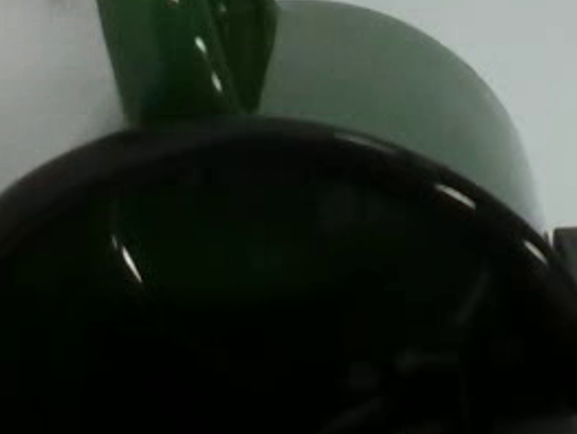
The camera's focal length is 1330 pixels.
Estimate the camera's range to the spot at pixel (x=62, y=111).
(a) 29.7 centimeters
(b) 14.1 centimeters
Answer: a
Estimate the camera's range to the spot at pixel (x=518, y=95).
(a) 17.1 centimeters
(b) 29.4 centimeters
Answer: b
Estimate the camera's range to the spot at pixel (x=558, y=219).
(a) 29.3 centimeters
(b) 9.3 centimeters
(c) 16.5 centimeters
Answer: a
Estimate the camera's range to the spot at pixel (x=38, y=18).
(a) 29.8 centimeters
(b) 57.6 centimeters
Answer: a
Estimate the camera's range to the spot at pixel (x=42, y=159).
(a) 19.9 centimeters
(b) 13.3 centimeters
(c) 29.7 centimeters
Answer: c
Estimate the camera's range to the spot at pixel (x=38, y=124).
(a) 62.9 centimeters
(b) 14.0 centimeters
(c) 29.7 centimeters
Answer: c
